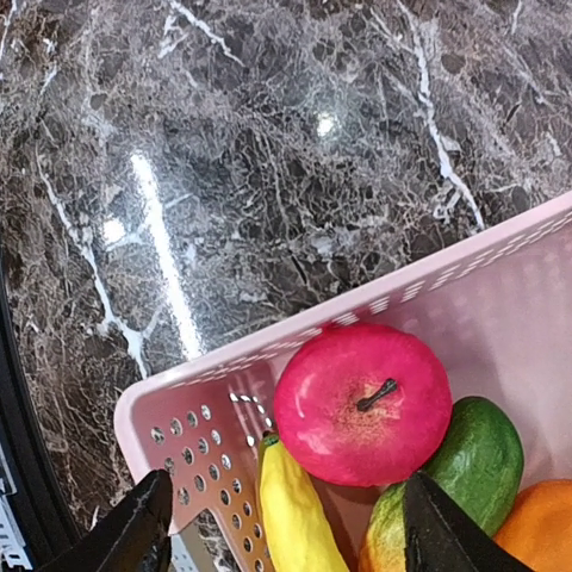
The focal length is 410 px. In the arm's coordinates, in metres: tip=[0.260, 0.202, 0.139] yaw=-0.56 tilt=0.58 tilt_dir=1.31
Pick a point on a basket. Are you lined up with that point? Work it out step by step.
Basket: pixel (492, 300)
Spot straight below the gripper: (317, 436)
Error right in the image ≈ 0.089 m
Error up in the image ≈ 0.054 m
Image right, in the arm's axes = (cos(yaw), sin(yaw)) = (cos(-0.56), sin(-0.56)) = (0.847, -0.531)
Image up, in the arm's axes = (-sin(yaw), cos(yaw)) = (0.531, 0.847)
Move = error right × image right + error up × image up = 0.089 × (0.847, -0.531) + 0.054 × (0.531, 0.847) = (0.104, -0.002) m
Goal = tip + move = (0.260, 0.202) + (0.104, -0.002) = (0.364, 0.200) m
Length of the move = √(0.104² + (-0.002)²) = 0.104 m
Lined up (within 0.02 m)? 0.104 ≥ 0.02, so no
